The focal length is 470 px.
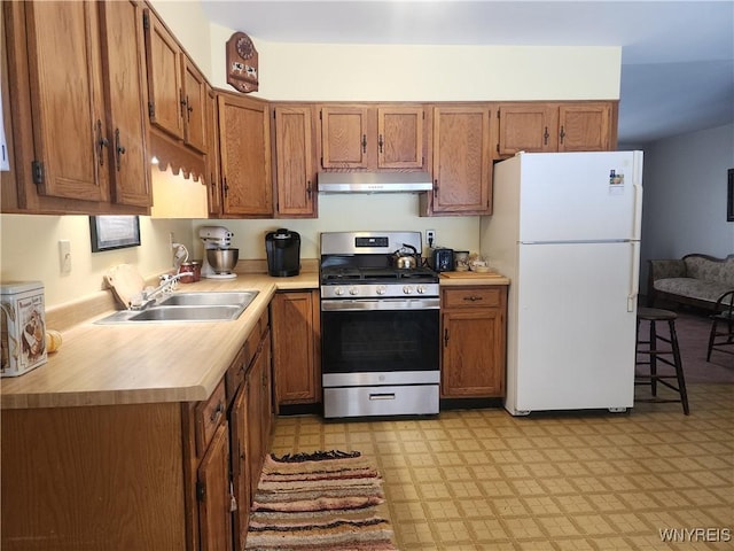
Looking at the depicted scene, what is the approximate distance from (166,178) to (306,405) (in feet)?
5.47

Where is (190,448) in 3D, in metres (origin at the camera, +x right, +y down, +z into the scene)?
(-0.42, 0.42, 1.13)

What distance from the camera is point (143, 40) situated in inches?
67.4

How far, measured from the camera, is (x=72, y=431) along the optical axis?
109 centimetres

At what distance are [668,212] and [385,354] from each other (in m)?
6.55

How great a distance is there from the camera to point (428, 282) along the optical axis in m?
2.95

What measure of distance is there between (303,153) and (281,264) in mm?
775

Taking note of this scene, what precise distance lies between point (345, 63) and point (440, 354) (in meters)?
2.07

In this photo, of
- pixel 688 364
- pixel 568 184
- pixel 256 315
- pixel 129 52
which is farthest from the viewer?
pixel 688 364

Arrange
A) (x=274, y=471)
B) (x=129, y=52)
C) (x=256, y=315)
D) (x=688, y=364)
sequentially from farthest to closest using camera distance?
(x=688, y=364)
(x=274, y=471)
(x=256, y=315)
(x=129, y=52)

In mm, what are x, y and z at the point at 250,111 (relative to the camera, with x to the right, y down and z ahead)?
(-760, -1067, 3053)

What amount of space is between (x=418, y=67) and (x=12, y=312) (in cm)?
284

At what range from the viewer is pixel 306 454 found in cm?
260

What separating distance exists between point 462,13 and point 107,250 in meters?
2.32

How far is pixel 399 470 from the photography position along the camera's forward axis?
7.99 ft

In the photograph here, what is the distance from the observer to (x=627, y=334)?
2.98m

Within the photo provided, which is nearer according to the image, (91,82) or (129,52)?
(91,82)

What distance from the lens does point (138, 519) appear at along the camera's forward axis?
44.1 inches

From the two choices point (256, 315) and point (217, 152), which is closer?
point (256, 315)

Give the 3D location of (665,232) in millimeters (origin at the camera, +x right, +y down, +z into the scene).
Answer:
(4767, -686, 7461)

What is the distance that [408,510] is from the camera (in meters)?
2.10

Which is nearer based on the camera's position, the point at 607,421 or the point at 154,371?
the point at 154,371

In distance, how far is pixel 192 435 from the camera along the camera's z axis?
114 cm
